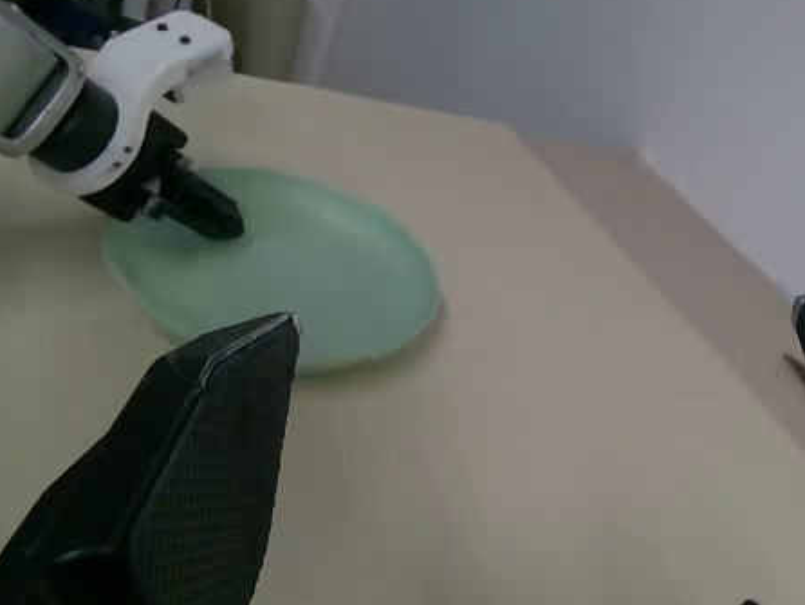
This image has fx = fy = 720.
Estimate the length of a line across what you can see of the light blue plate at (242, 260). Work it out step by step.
Physical size ≈ 20.1 cm
Endpoints: (108, 225), (437, 311)
Size in the image = sqrt((437 - 108)^2 + (311 - 225)^2) = 340 px
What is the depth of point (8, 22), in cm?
30.3
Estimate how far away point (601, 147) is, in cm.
89.4
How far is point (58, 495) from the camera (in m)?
0.061
